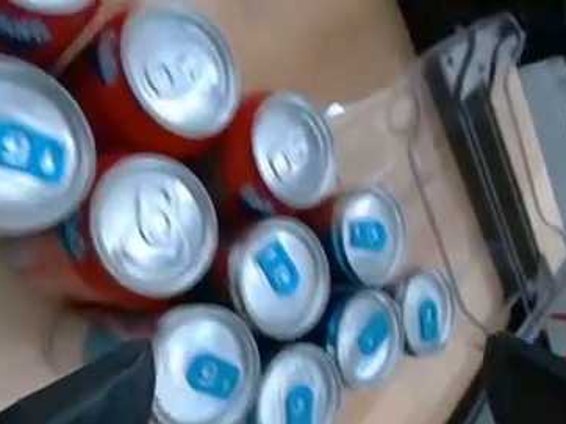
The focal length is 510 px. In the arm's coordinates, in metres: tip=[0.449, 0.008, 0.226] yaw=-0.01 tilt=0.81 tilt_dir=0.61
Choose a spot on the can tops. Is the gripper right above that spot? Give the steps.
Can tops: pixel (271, 273)
Going straight down, the gripper lands at: (20, 336)
Gap right in the picture ≈ 0.071 m
Gap up in the picture ≈ 0.031 m
Picture right, in the arm's axes = (cos(yaw), sin(yaw)) = (cos(-0.01), sin(-0.01)) = (1.000, -0.010)
Picture up, in the arm's axes = (-sin(yaw), cos(yaw)) = (0.010, 1.000)
Move = gap right * picture right + gap up * picture up = 0.071 * (1.000, -0.010) + 0.031 * (0.010, 1.000) = (0.071, 0.030) m
New position = tip + move = (0.449, 0.008) + (0.071, 0.030) = (0.520, 0.038) m
Length of the move = sqrt(0.071^2 + 0.030^2) = 0.077 m
Lined up (within 0.02 m)? 0.077 >= 0.02, so no
